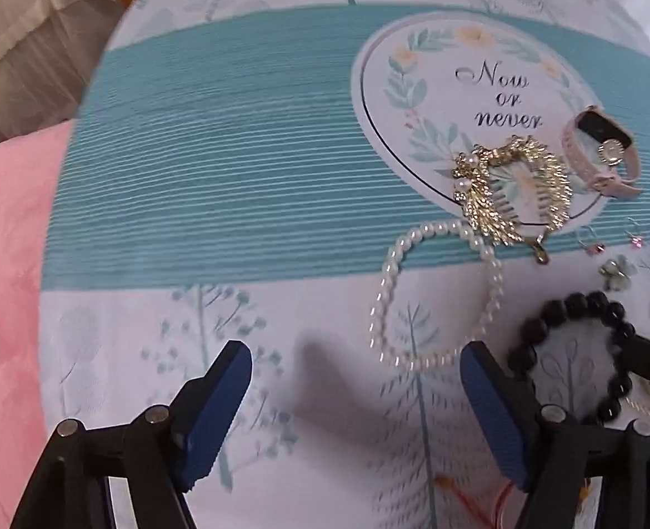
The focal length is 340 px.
1. Pixel (579, 140) — depth in cm? Use a full sentence.
Pixel (579, 140) is at a depth of 17.6 cm.
2. Let me know the depth of pixel (496, 55). Answer in cm. Use a full sentence.
The estimated depth of pixel (496, 55) from the camera is 19.9 cm.
3. How much distance lies between pixel (243, 86) and pixel (610, 119), point to point in cm? Use a full sentence.
Measured in 3D, the distance from pixel (243, 86) to pixel (610, 119) is 25.4 cm.
